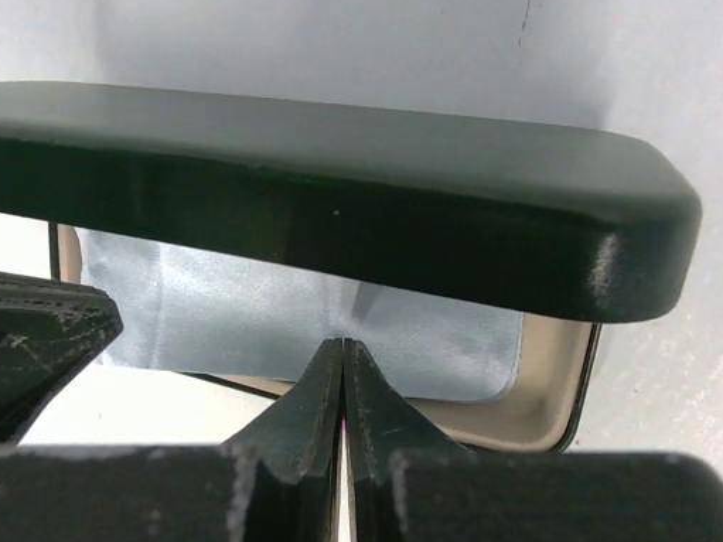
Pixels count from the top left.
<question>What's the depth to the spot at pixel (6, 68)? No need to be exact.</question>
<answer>19 centimetres</answer>
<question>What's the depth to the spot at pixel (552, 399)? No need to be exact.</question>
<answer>14 centimetres</answer>
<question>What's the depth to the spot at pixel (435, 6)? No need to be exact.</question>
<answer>14 centimetres</answer>
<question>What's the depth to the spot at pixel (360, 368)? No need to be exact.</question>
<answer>12 centimetres</answer>
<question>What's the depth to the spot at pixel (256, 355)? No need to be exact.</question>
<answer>17 centimetres</answer>
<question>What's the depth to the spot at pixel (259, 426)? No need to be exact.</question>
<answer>9 centimetres</answer>
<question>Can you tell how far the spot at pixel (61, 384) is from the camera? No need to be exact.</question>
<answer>14 centimetres</answer>
